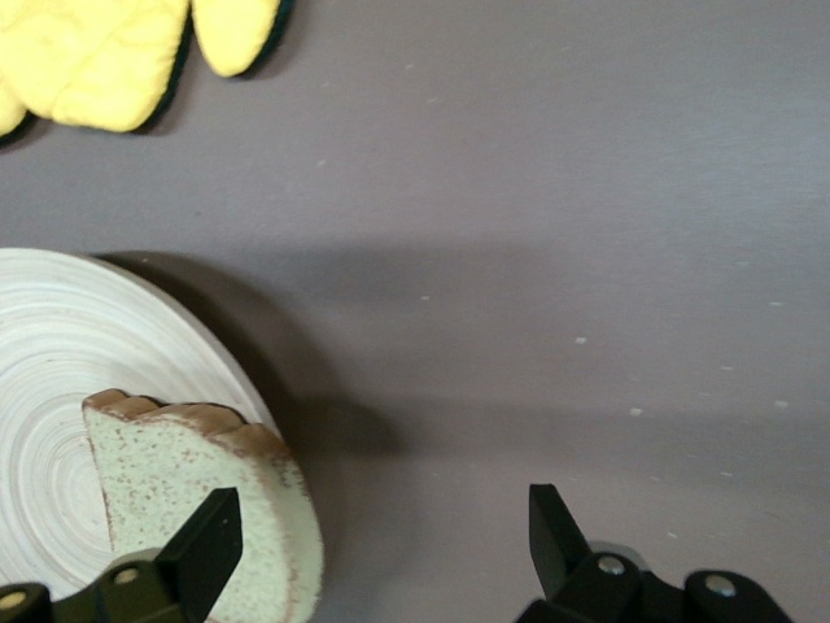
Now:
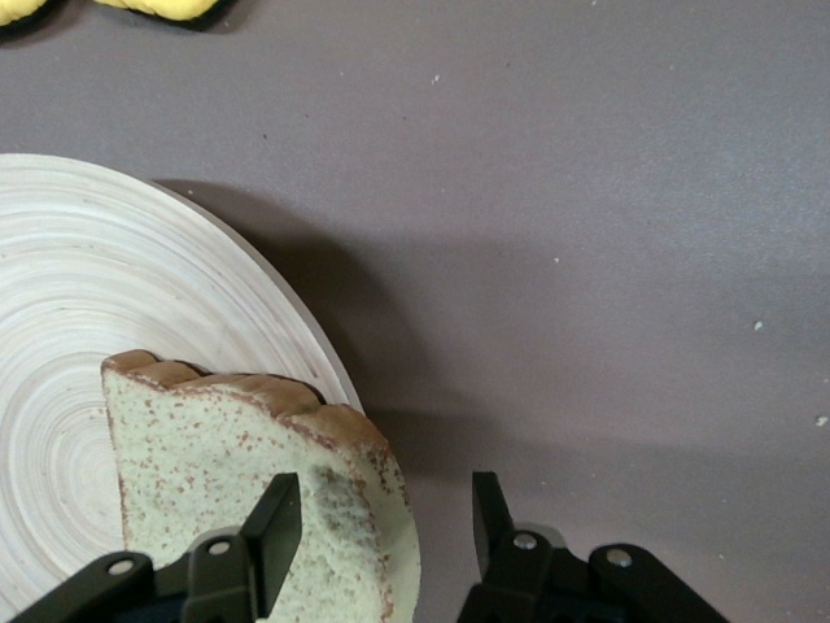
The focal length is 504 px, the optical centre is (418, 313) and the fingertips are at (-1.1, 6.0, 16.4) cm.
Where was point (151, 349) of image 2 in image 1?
[121, 388]
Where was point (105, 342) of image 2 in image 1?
[86, 384]
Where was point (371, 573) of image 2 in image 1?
[279, 548]
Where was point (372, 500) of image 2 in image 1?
[274, 494]
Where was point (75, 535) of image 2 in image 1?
[75, 541]
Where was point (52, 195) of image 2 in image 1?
[33, 276]
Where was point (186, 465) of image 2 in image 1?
[149, 477]
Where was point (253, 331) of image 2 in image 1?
[192, 371]
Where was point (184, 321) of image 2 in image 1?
[143, 364]
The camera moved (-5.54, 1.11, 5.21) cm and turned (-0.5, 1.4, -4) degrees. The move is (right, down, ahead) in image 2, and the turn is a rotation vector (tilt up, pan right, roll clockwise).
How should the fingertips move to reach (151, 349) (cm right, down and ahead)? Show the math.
Same point in image 1: (121, 388)
Lens distortion: small
With the camera's turn undone = (121, 388) rotated by (0.5, -1.4, 4) degrees = (100, 363)
Parallax in x = 100 - 151 = -51 px
Pixels from centre = 100 - 418 = -318 px
Depth = (focal length * move right - pixels from centre * move ahead) / parallax = (504 * (-5.54) - (-318) * 5.21) / (-51) = (-2792.16 - (-1656.78)) / (-51) = -1135.38 / (-51) = 22.3 cm
Right of the camera = (x - centre x) * depth / focal length = (151 - 418) * 22.3 / 504 = -11.8 cm
Down from the camera = (y - centre y) * depth / focal length = (349 - 313) * 22.3 / 504 = 1.6 cm
Offset = (right, down, depth) - fingertips = (-11.8, 1.6, 22.3) - (-1.1, 6.0, 16.4) = (-10.7, -4.4, 5.9) cm
If I closed now, would that point be between the fingertips? no
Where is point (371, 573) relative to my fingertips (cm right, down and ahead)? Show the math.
Same point in image 1: (279, 548)
Lens distortion: small
With the camera's turn undone = (279, 548) rotated by (0.5, -1.4, 4) degrees = (250, 534)
Parallax in x = 250 - 371 = -121 px
Pixels from centre = 250 - 418 = -168 px
Depth = (focal length * move right - pixels from centre * move ahead) / parallax = (504 * (-5.54) - (-168) * 5.21) / (-121) = (-2792.16 - (-875.28)) / (-121) = -1916.88 / (-121) = 15.8 cm
Right of the camera = (x - centre x) * depth / focal length = (371 - 418) * 15.8 / 504 = -1.5 cm
Down from the camera = (y - centre y) * depth / focal length = (573 - 313) * 15.8 / 504 = 8.2 cm
Offset = (right, down, depth) - fingertips = (-1.5, 8.2, 15.8) - (-1.1, 6.0, 16.4) = (-0.4, 2.2, -0.6) cm
If I closed now, would that point be between the fingertips? no
